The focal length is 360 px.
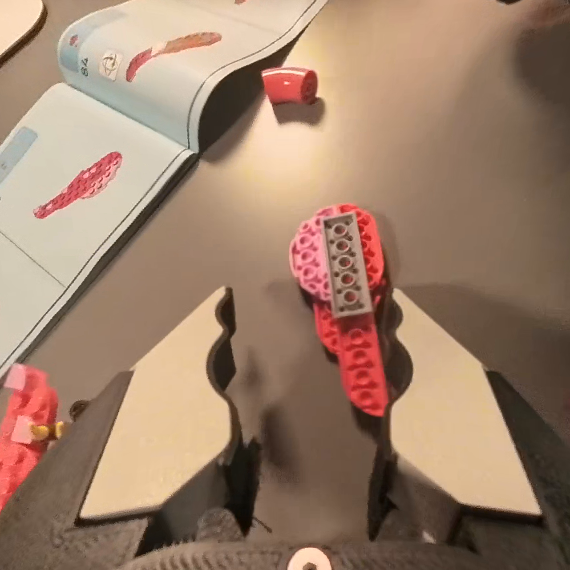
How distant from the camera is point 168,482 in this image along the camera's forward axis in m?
0.063

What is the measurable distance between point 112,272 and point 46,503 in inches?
5.91

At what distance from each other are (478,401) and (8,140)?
0.306 meters

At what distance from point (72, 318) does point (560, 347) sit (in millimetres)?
222

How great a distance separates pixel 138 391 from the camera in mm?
86

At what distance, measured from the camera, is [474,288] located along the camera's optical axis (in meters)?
0.143

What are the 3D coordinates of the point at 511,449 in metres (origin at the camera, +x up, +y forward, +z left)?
(-0.033, 0.065, -0.046)

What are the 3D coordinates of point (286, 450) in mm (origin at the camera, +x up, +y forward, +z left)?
(-67, 136, -1)

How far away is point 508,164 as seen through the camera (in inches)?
6.42

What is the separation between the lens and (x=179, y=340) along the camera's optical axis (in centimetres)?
10.4

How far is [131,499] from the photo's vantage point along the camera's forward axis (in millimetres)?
61

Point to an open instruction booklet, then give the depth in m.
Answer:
[81,159], 0.232 m

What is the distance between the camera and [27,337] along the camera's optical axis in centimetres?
19.0

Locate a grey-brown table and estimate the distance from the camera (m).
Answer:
[488, 178], 0.163 m

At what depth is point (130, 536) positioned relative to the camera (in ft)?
0.181
